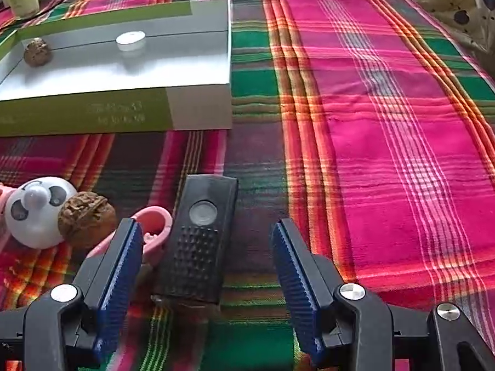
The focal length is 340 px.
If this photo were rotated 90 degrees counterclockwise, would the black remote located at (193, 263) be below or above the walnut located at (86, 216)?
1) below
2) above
2) above
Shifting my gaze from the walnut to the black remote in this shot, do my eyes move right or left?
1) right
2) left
1) right
